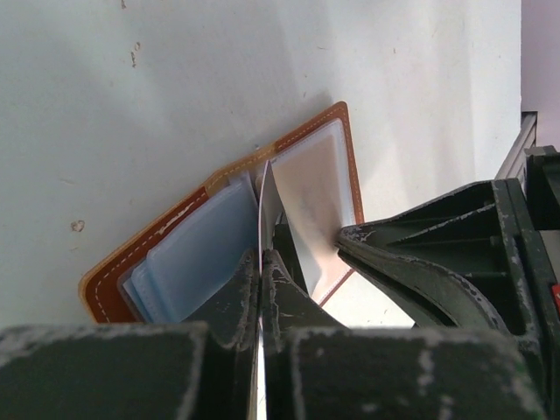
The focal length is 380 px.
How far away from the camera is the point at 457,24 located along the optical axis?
0.312 metres

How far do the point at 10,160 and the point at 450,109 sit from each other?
1.058ft

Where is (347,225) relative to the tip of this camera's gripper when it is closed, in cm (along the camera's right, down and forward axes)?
(4.7, -0.9, 7.1)

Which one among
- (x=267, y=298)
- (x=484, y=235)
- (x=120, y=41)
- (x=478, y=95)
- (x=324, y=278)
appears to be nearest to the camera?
(x=267, y=298)

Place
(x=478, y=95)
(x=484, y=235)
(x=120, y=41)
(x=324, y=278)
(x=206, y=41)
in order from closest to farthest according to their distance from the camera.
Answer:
(x=120, y=41) < (x=206, y=41) < (x=484, y=235) < (x=324, y=278) < (x=478, y=95)

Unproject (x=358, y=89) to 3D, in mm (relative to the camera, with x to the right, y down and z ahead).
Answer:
(45, -69, 218)

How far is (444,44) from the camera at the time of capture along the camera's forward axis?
0.298 metres

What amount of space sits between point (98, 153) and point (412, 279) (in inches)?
5.06

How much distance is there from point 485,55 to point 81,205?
39.8 centimetres

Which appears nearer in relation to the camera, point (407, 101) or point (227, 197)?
point (227, 197)

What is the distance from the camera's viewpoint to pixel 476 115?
0.379 meters

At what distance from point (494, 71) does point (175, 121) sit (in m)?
0.393

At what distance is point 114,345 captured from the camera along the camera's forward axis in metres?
0.032

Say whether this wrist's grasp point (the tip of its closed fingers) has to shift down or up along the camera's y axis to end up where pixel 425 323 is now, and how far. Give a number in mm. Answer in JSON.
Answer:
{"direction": "down", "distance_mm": 29}

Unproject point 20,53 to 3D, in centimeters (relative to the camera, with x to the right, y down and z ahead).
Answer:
(-6.9, -4.2, 9.7)

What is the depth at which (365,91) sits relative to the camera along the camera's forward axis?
0.733ft

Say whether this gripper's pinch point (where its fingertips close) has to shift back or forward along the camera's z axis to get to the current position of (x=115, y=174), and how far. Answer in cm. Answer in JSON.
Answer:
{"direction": "back", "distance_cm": 2.9}

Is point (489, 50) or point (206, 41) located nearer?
point (206, 41)

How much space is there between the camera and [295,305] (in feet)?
0.286

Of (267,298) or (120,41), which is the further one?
(120,41)

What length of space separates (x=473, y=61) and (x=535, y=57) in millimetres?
254

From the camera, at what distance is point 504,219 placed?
0.143 metres

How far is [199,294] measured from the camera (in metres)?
0.146

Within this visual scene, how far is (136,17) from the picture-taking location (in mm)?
118

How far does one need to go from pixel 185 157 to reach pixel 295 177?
0.058 meters

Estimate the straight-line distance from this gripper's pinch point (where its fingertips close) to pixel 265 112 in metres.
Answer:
0.064

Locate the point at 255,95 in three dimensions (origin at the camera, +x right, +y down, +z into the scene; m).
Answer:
(-0.010, -0.049, 0.161)
